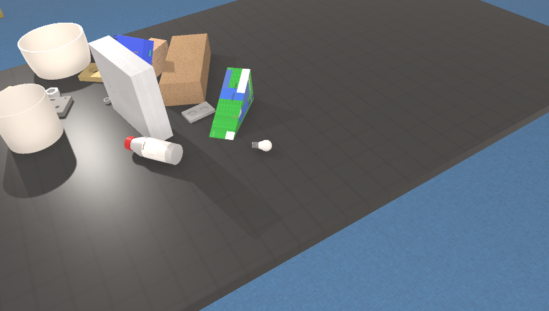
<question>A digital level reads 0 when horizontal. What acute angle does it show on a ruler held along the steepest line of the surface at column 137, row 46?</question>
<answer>56 degrees</answer>
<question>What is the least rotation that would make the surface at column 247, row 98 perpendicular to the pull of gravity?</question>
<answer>90 degrees</answer>
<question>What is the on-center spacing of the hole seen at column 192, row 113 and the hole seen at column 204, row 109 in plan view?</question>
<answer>3 cm</answer>
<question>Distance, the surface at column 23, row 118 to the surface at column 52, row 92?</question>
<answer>25 cm</answer>
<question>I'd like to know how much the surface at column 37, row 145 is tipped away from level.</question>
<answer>89 degrees</answer>
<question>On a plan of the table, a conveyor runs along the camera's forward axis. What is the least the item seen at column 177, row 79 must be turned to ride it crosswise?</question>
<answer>87 degrees</answer>
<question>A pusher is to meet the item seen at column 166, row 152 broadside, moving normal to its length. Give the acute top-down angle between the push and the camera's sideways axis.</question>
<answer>65 degrees</answer>
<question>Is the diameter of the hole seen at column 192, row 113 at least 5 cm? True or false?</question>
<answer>False</answer>
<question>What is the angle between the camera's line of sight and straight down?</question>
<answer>48 degrees</answer>
